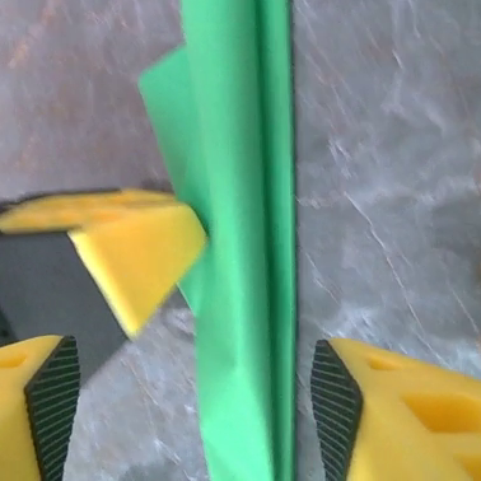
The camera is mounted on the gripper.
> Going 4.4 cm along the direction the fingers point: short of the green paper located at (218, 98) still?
yes
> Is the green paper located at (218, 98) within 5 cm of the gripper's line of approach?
yes
